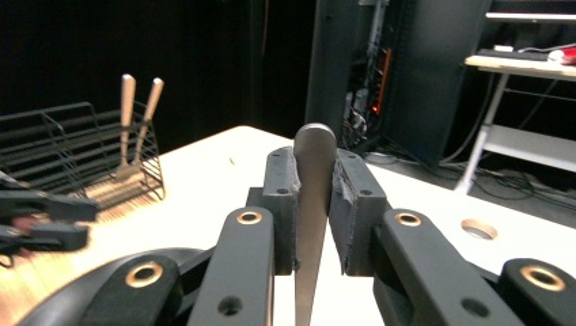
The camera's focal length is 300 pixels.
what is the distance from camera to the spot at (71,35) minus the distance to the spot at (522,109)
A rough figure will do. approx. -72 centimeters
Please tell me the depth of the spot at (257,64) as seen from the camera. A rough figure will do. approx. 151 centimeters
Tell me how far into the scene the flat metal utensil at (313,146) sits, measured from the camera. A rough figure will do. approx. 9 centimeters
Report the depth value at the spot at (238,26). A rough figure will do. approx. 144 centimeters
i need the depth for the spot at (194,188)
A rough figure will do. approx. 50 centimeters
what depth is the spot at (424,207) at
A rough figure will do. approx. 46 centimeters
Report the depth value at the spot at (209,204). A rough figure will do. approx. 46 centimeters
